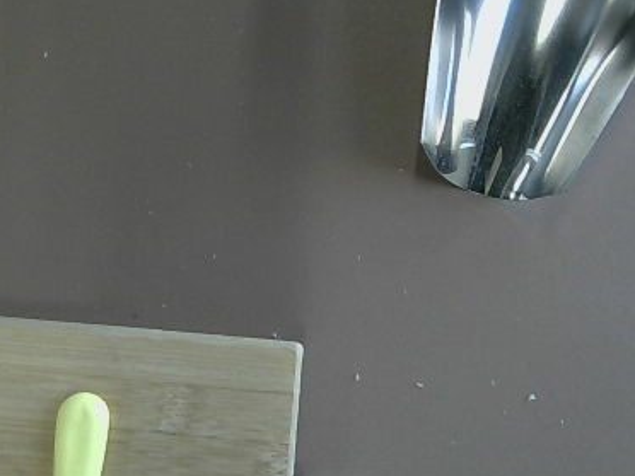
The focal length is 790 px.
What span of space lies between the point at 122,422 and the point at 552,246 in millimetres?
209

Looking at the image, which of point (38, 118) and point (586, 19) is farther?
point (38, 118)

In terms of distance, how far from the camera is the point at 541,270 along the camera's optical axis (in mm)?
360

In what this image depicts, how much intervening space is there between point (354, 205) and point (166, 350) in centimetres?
10.6

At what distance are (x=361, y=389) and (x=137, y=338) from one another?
0.103m

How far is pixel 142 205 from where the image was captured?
1.225 ft

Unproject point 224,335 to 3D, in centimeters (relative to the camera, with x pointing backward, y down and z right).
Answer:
(-37.2, 4.5, -4.3)

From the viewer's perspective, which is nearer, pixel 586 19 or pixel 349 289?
pixel 586 19

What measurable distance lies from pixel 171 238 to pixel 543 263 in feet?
0.567

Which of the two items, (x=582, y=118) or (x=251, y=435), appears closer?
(x=582, y=118)

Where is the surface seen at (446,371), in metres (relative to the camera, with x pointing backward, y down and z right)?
(-0.366, 0.061, 0.060)

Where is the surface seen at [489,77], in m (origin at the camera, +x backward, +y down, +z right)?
(-0.337, -0.070, 0.075)

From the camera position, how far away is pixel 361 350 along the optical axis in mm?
368

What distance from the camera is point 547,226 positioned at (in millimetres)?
359

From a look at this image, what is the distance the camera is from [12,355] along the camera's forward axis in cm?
36.4

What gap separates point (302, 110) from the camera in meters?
0.366

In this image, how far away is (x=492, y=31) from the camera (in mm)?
333

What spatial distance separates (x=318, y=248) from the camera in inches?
14.49

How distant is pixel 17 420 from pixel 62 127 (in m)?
0.133

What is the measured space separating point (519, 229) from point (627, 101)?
7.8 cm

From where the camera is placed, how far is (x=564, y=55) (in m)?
0.329
